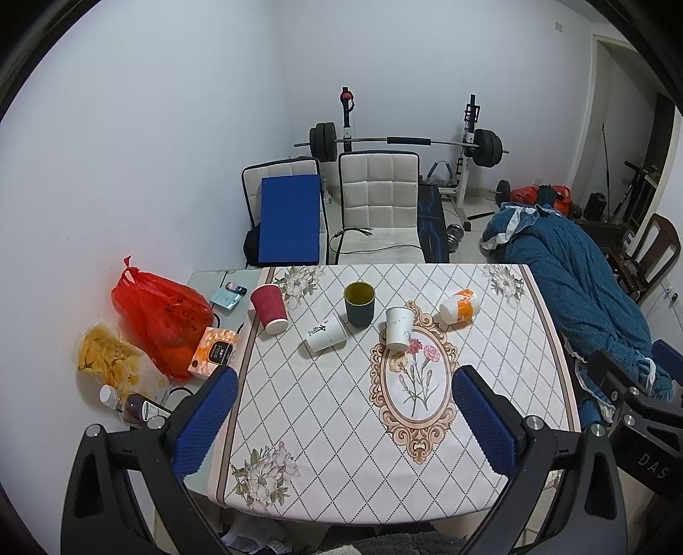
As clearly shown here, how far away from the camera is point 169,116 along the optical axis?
0.57m

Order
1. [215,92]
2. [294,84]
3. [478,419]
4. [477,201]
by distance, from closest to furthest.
[478,419]
[215,92]
[294,84]
[477,201]

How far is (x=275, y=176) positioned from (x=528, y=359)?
4.139ft

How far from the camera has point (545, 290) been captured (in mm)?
1151

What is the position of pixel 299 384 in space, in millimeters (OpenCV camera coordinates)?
(-98, 214, 557)

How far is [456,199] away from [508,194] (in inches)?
22.01

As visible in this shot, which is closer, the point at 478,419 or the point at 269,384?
the point at 478,419

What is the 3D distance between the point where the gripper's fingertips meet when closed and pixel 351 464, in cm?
43.4

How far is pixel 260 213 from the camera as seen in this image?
51.26 inches

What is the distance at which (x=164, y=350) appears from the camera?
0.52 metres

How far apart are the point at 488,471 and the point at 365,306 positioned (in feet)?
1.51

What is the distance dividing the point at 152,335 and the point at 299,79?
6.855 ft

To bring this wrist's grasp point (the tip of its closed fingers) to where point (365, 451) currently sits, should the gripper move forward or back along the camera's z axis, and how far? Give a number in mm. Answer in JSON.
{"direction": "forward", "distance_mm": 319}

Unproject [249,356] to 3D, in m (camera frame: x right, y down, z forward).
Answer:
(-0.234, 0.167, 0.610)

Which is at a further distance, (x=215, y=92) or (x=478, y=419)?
(x=215, y=92)

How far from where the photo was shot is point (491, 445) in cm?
7.3

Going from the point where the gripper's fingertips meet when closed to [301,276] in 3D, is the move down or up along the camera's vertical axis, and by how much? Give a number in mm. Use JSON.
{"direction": "up", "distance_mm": 72}

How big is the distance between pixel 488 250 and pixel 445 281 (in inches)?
51.48

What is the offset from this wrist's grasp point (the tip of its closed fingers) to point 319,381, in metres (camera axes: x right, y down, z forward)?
(-0.053, 0.170, 0.429)

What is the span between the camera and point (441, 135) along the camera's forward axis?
73.93 inches

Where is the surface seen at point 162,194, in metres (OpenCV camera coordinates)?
(-0.563, -0.296, 0.637)

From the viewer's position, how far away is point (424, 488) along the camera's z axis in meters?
0.38

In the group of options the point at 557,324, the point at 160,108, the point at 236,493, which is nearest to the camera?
the point at 236,493

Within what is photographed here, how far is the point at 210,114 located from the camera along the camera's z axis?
790 mm

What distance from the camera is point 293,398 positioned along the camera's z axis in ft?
1.75

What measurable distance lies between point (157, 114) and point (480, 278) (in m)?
1.12

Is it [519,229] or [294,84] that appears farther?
[294,84]
